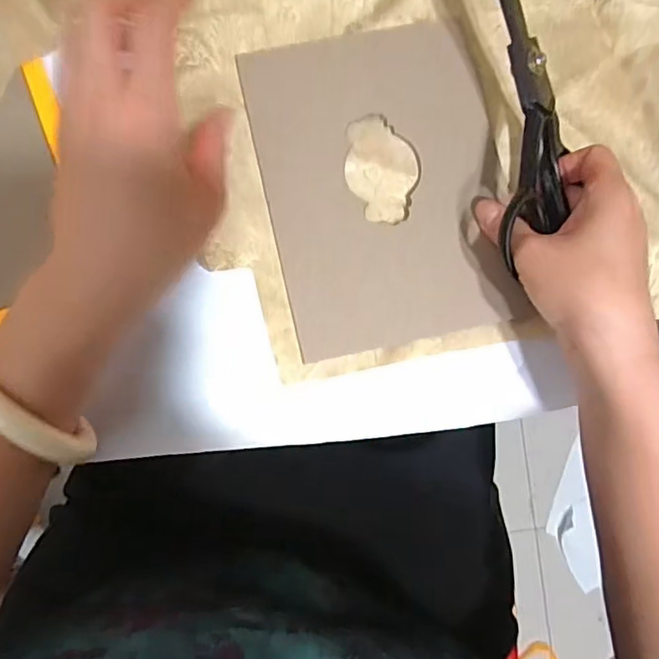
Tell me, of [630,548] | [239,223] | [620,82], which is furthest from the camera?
[620,82]

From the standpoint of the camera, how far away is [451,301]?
35.7 cm

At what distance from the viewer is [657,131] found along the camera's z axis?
389 millimetres

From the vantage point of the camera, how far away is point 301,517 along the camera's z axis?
389mm

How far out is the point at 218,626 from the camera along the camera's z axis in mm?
236

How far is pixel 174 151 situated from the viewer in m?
0.265

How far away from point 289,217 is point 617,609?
0.299 meters

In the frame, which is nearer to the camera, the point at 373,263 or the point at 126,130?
the point at 126,130

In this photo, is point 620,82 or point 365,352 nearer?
point 365,352

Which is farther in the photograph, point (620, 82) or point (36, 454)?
point (620, 82)

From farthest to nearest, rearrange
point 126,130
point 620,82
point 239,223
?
point 620,82 > point 239,223 > point 126,130

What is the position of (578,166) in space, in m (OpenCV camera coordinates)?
(0.146, -0.096, 0.337)

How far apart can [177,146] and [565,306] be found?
0.207 metres

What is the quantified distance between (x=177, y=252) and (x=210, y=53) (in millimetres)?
165

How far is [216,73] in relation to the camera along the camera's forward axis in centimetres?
36.6

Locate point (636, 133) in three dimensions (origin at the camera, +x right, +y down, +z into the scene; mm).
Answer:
(208, -133, 389)

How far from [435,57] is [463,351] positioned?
19.3 centimetres

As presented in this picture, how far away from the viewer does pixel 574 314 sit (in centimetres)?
29.2

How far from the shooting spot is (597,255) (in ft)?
0.958

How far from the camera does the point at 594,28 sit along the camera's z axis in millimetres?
398

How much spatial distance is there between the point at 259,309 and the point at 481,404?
0.148m

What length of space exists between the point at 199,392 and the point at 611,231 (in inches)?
9.51

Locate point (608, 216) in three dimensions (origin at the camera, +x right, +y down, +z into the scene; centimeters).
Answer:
(14.5, -5.9, 29.9)
